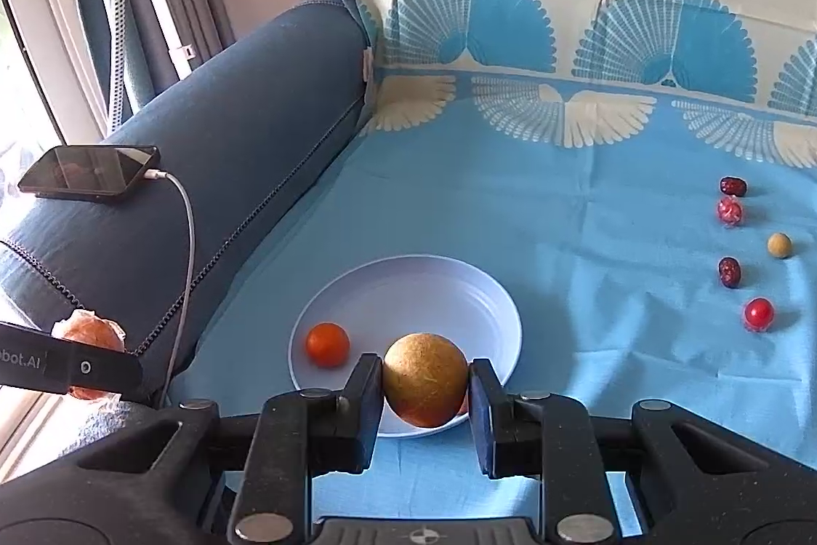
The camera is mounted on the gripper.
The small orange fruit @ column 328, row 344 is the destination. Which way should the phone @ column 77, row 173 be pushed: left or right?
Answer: right
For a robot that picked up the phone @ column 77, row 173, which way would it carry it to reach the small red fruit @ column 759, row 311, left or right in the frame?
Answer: right
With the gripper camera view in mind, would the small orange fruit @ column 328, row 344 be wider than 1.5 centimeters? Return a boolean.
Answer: true
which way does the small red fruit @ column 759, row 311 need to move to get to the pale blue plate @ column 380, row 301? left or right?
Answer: left
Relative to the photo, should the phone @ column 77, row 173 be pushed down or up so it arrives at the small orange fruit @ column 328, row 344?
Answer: down
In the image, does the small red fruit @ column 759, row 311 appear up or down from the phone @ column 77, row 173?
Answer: down
